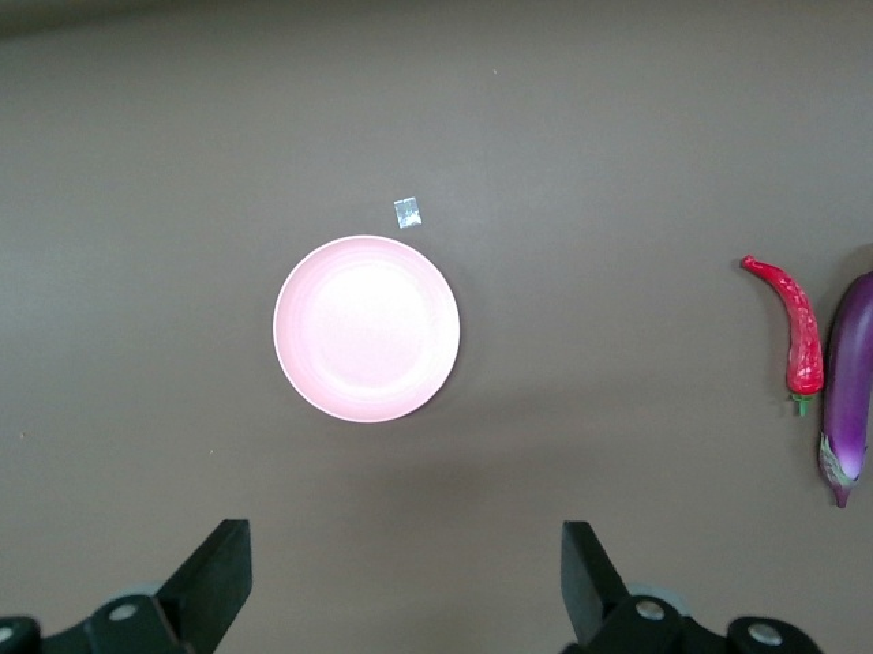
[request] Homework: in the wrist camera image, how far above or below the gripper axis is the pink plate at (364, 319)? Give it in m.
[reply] 0.041 up
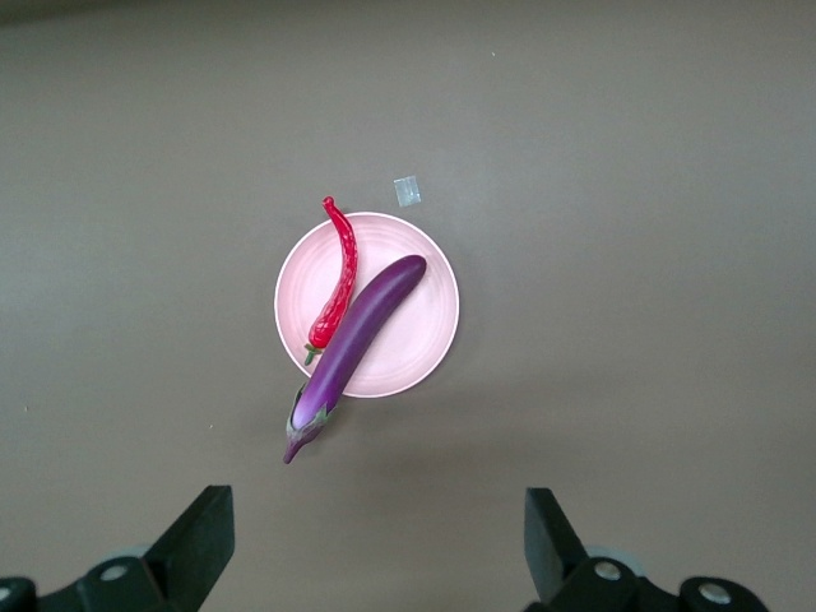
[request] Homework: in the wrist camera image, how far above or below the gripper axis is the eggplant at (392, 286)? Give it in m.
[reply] 0.058 up
